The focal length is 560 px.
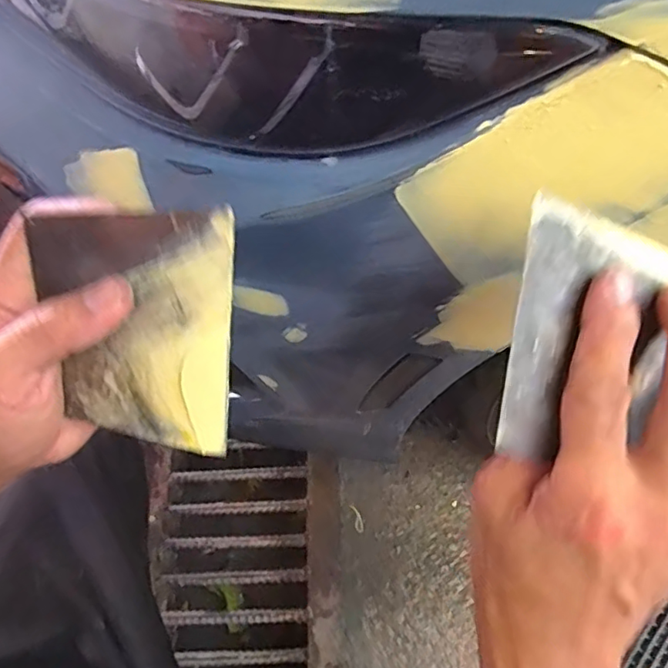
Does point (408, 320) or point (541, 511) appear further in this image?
point (408, 320)

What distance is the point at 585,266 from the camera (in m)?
0.223

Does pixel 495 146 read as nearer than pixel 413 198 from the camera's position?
Yes

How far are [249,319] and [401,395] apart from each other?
159mm

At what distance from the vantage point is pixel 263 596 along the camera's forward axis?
873mm

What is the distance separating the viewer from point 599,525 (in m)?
0.198

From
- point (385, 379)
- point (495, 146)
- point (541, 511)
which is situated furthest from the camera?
point (385, 379)

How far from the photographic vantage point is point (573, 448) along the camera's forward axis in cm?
21.1

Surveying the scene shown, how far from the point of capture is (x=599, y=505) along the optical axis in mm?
199

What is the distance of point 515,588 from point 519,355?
0.302 feet

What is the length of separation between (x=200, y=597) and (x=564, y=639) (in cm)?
81.5

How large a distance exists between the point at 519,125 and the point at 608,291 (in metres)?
0.084

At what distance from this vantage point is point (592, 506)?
20.0 centimetres

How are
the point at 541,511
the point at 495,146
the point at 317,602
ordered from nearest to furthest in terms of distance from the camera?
the point at 541,511 < the point at 495,146 < the point at 317,602

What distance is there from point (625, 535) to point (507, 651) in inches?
2.85

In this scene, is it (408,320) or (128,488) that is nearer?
(408,320)

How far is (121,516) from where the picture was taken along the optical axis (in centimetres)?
56.3

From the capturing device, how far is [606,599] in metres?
0.209

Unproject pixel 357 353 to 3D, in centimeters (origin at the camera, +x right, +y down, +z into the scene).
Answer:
(1.8, 1.5, 42.3)

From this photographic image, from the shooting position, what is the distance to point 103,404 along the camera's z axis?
0.276 m

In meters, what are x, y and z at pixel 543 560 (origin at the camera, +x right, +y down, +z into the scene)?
(0.080, 0.087, 0.210)

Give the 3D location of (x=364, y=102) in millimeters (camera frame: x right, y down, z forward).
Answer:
(15, -112, 270)

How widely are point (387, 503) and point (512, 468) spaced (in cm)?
63.7
